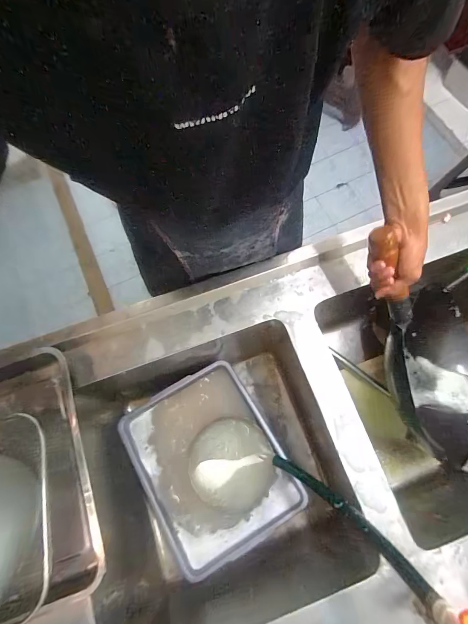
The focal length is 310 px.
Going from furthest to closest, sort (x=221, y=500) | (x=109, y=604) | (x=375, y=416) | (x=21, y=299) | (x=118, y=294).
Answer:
1. (x=21, y=299)
2. (x=118, y=294)
3. (x=375, y=416)
4. (x=221, y=500)
5. (x=109, y=604)

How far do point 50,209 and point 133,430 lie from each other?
178.7 centimetres

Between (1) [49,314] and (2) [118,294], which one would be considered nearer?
(2) [118,294]

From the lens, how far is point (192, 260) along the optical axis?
55.0 cm

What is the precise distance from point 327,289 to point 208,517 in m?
0.567

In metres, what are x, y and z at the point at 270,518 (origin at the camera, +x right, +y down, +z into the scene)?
(0.082, 0.458, 0.650)

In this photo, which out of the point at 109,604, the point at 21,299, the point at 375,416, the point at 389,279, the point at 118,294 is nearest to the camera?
the point at 389,279

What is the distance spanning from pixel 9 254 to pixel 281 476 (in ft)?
6.188

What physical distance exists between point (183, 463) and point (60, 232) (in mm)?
1819

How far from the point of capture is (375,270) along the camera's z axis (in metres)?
0.461

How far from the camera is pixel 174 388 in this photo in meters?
0.750

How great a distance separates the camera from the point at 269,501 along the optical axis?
663mm

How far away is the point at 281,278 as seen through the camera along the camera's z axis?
0.637 meters

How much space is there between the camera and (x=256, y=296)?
2.057 feet

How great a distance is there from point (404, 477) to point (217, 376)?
54.3 centimetres

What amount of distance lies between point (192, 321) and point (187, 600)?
24.33 inches

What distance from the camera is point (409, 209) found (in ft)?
1.380

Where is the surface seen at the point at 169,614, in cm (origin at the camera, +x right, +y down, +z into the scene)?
(-13.5, 64.5, 63.1)

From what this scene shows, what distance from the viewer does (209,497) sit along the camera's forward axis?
0.687 meters

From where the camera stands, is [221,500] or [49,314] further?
[49,314]

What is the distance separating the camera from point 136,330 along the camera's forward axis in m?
0.607

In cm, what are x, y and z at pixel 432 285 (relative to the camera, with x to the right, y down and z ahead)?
(50.7, -6.4, 75.0)

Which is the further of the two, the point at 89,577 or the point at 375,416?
the point at 375,416
